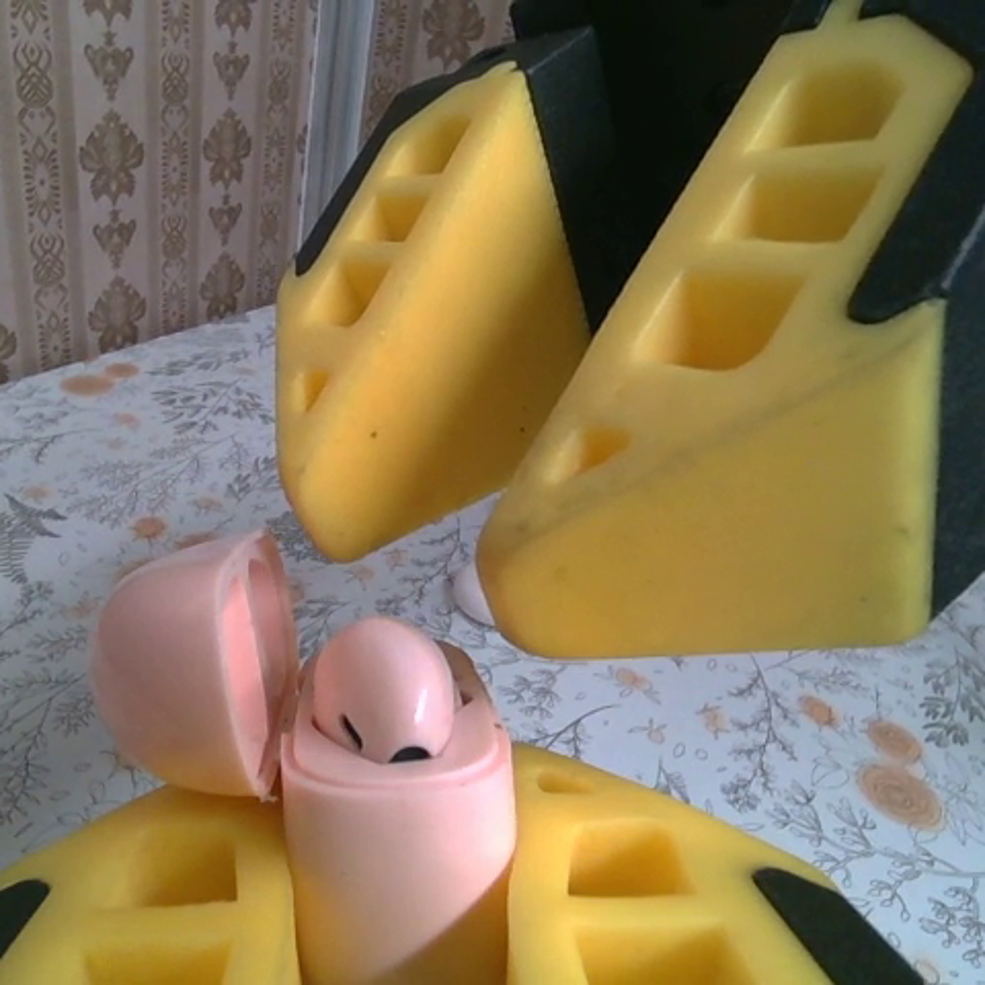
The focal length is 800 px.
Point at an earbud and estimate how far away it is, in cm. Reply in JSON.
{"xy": [384, 686], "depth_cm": 6.7}
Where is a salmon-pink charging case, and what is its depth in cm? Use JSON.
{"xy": [399, 846], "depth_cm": 6.1}
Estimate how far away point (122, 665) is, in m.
0.065
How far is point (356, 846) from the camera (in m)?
0.061
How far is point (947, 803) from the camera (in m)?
0.393
